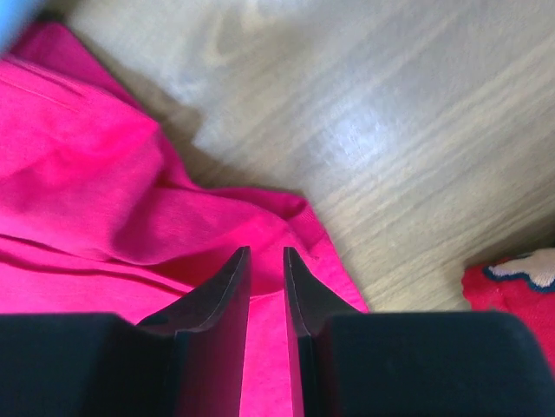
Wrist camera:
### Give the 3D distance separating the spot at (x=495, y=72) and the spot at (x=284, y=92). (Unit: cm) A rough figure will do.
That's roughly 10 centimetres.

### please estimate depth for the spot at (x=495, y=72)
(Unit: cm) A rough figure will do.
It's about 16 centimetres away.

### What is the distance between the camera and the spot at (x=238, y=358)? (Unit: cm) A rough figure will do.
Around 12 centimetres.

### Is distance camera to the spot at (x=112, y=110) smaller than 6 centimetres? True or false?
false

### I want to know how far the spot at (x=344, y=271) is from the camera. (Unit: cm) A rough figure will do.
Approximately 20 centimetres.

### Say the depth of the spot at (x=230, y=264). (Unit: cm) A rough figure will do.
It's about 12 centimetres away.

